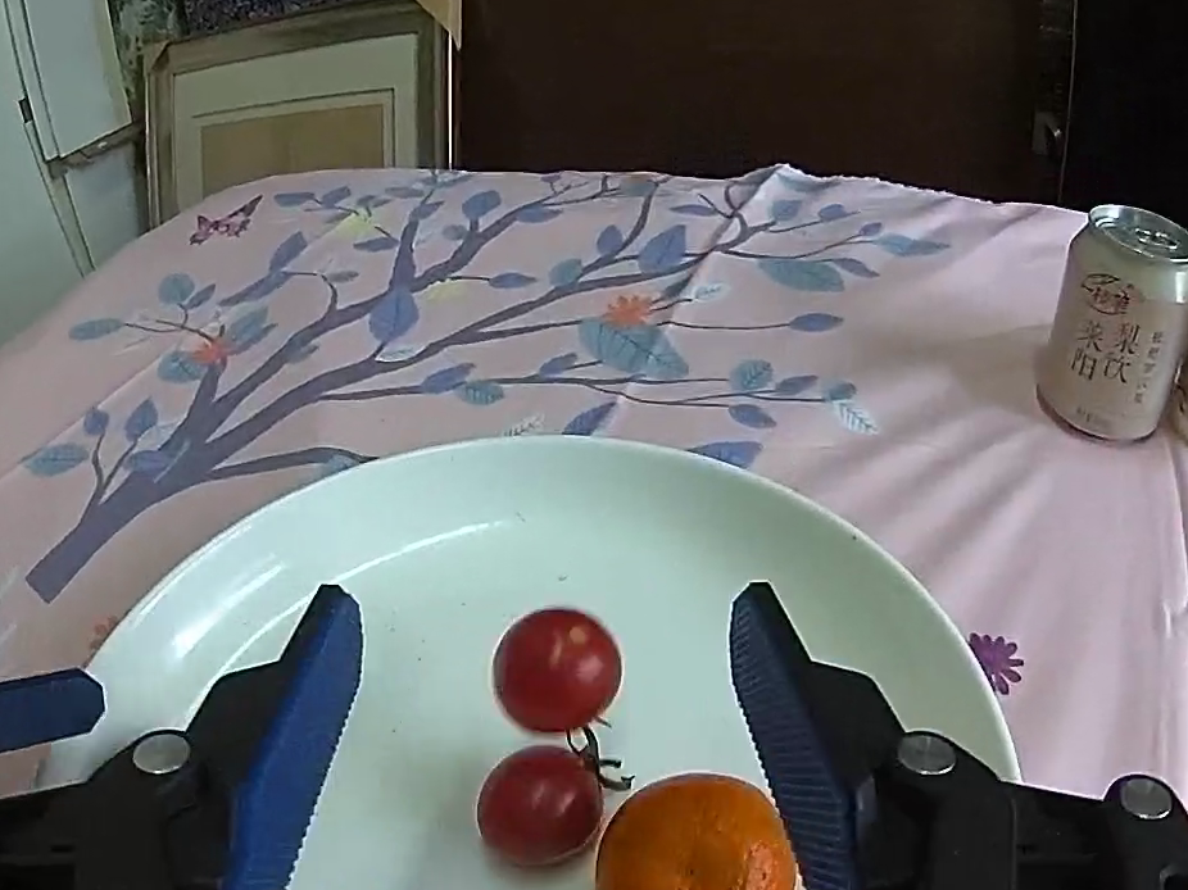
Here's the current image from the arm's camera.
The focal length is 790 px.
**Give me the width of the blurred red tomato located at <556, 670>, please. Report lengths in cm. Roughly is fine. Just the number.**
3

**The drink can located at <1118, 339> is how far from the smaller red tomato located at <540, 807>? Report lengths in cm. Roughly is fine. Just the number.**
28

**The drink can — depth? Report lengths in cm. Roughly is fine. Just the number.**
26

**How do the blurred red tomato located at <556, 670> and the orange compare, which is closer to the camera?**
orange

